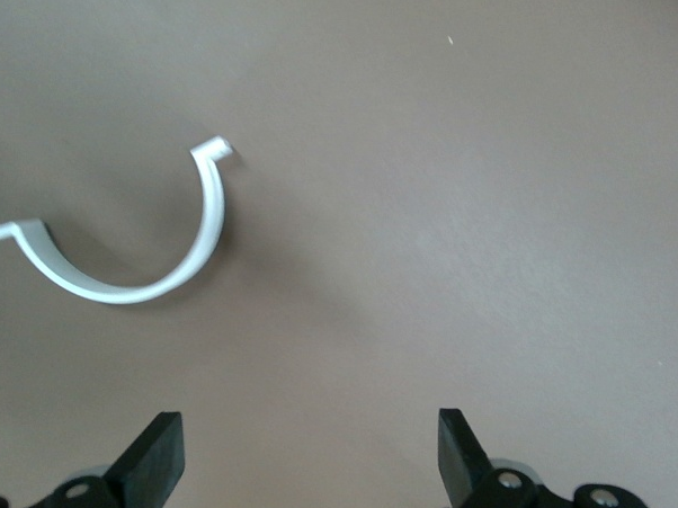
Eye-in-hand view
What's the distance to the white curved clip located at 123,295 from the camera position in millimeters?
Answer: The depth is 347 mm.
So how far away from us is the surface at 198,473 in this picture in millimeters?
Answer: Around 383 mm.
distance camera the surface at 134,299
(Unit: millimeters)
Answer: It's roughly 347 mm from the lens.
Find the depth of the surface at 186,77. (Unit: millimeters)
Answer: Roughly 347 mm.
distance from camera to the surface at 42,415 in millimeters?
Answer: 376 mm.
distance from camera to the surface at 119,310 in millimeters?
Answer: 366 mm from the camera.
Compute the depth of the surface at 168,54 in camera coordinates. (Unit: millimeters)
Answer: I'd say 344 mm.
